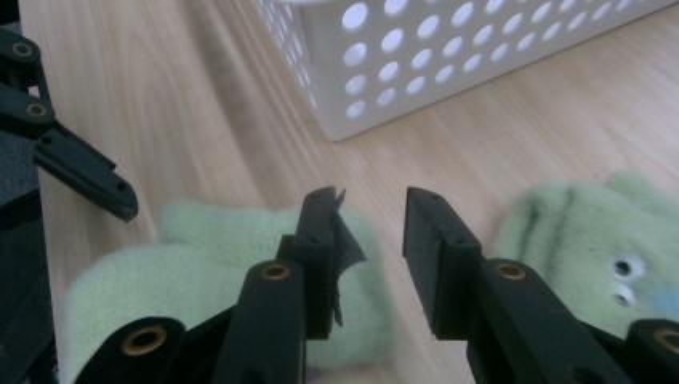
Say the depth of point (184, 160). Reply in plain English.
Seen from the camera, point (184, 160) lies at a depth of 7 inches.
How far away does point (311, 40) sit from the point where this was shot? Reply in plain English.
Seen from the camera, point (311, 40) lies at a depth of 4 inches.
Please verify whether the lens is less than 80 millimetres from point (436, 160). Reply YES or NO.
NO.
